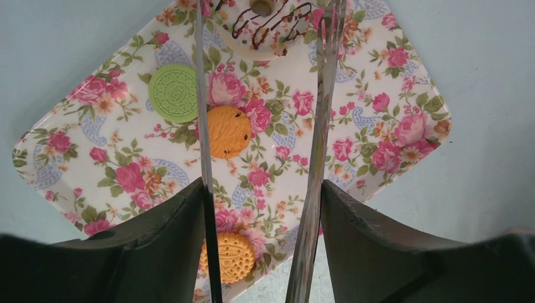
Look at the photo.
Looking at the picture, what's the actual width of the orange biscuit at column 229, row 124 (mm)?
34 mm.
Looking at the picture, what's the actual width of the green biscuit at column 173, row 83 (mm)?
36 mm.
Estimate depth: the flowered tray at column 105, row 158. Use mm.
221 mm.
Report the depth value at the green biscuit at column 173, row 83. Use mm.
206 mm.
